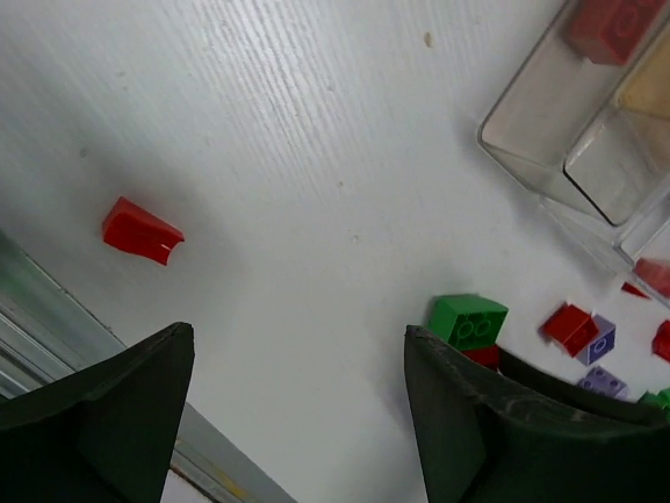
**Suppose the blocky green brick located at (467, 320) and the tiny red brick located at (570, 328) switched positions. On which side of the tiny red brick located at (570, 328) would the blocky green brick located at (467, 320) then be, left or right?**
Right

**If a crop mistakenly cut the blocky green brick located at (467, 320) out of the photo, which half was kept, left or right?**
Left

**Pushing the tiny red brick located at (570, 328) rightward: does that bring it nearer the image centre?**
No

